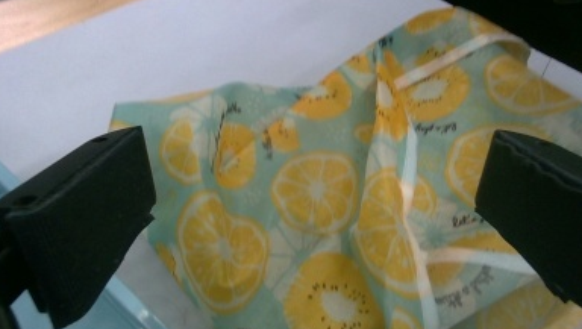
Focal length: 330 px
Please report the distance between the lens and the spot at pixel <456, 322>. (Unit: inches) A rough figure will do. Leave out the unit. 5
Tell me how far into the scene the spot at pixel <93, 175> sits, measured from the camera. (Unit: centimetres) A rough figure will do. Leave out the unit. 7
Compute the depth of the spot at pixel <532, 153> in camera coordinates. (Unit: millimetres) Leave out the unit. 71
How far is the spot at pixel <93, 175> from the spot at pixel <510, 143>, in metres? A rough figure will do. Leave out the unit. 0.09
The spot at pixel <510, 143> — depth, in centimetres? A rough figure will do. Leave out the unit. 8
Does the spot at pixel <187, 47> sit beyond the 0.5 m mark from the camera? Nope.
